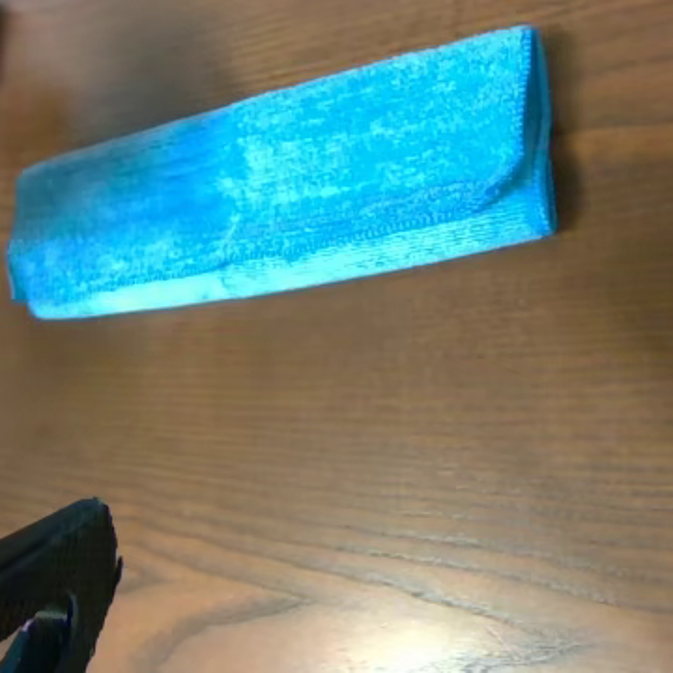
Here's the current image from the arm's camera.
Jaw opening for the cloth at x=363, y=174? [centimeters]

10

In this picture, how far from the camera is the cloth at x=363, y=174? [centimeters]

27

